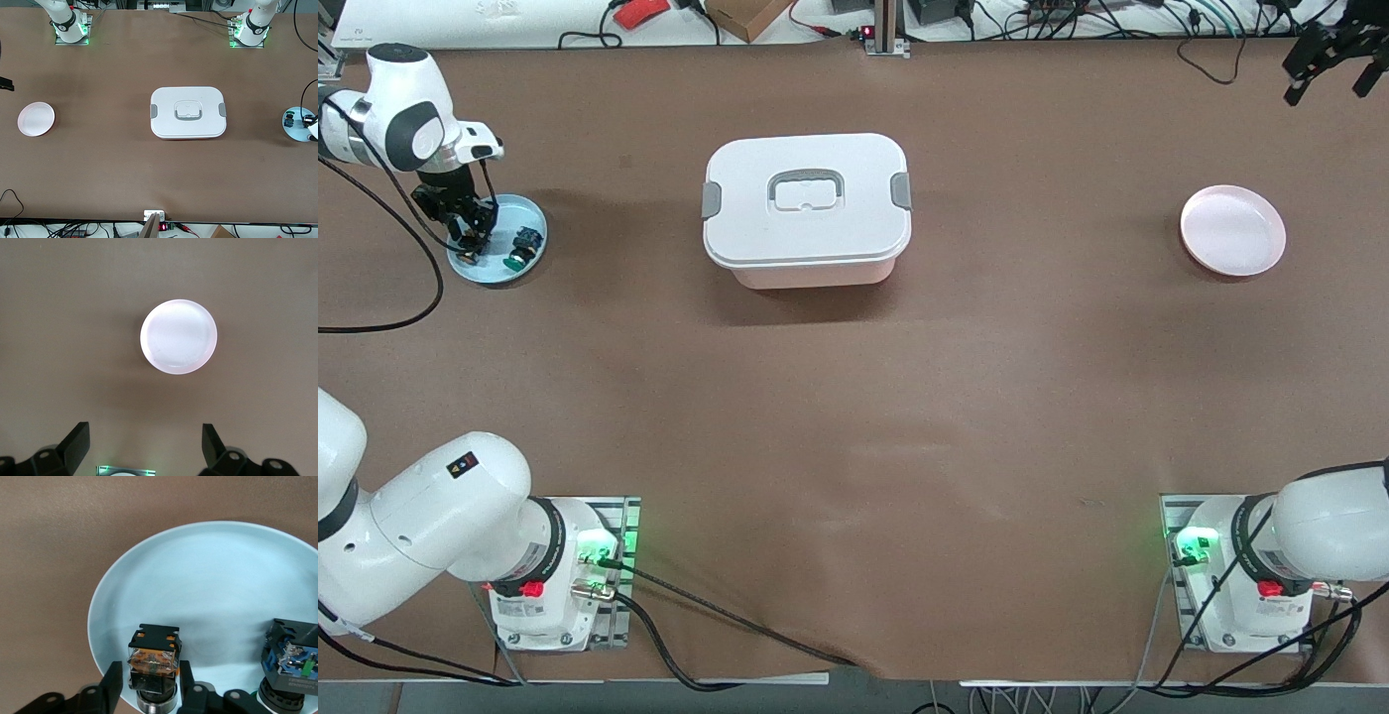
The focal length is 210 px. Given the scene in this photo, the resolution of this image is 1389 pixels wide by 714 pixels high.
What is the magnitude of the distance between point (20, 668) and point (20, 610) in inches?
3.07

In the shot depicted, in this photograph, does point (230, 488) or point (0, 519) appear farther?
point (0, 519)

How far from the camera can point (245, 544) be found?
0.124m

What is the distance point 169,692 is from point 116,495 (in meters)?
0.143

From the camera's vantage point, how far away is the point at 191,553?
13.4cm

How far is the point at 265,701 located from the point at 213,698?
2.37 inches

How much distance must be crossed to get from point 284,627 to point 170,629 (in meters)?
0.078

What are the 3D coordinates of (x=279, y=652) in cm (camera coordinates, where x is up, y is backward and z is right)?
(-3.7, -13.1, 7.8)

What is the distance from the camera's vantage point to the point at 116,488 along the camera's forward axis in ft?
0.418

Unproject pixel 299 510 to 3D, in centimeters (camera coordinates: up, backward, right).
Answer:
(4.8, -11.4, 8.0)

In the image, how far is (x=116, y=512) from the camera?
0.134 meters

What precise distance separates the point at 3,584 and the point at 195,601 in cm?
16.1

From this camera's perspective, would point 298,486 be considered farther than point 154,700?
No

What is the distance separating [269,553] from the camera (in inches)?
4.87

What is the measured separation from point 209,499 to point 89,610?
106 mm

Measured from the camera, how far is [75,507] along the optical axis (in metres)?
0.137

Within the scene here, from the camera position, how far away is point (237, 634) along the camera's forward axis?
0.508 ft

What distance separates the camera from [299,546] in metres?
0.109

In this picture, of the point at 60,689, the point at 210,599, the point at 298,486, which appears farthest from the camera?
the point at 60,689

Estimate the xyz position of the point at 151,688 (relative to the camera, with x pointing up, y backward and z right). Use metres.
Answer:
(-0.067, -0.150, -0.006)

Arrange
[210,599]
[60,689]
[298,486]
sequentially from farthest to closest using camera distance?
[60,689] > [210,599] > [298,486]

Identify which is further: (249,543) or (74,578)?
(74,578)

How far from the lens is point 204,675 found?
17.8 cm
